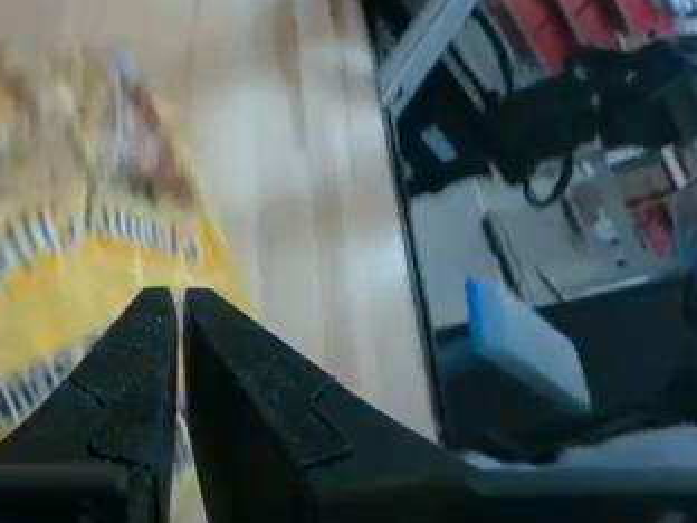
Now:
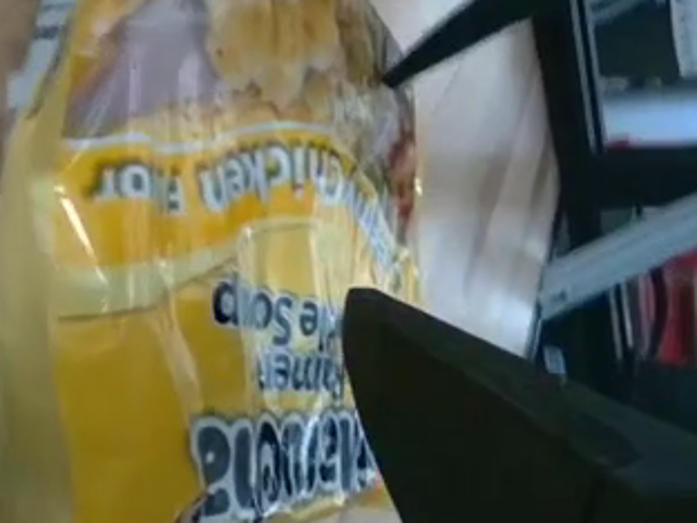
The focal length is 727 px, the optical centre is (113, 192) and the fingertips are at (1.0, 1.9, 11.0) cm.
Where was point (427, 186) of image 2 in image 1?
[211, 83]
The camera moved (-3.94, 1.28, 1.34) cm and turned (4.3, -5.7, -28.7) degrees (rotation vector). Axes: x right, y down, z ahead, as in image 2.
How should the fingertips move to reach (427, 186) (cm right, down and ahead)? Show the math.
Match in image 1: (211, 83)
Lens distortion: small
Without the rotation = (211, 83) rotated by (-4.3, 5.7, 28.7) degrees = (310, 213)
Disparity in x = 310 - 427 = -117 px
Pixels from centre = 310 - 113 = 197 px
Depth = (focal length · move right - pixels from centre · move ahead) / disparity = (727 · (-3.94) - 197 · 1.34) / (-117) = (-2864.38 - 263.98) / (-117) = -3128.36 / (-117) = 26.7 cm
Right of the camera = (x - centre x) · depth / focal length = (427 - 113) · 26.7 / 727 = 11.5 cm
Down from the camera = (y - centre y) · depth / focal length = (186 - 192) · 26.7 / 727 = -0.2 cm
Offset = (right, down, depth) - fingertips = (11.5, -0.2, 26.7) - (1.0, 1.9, 11.0) = (10.5, -2.1, 15.7) cm
Between the fingers? no
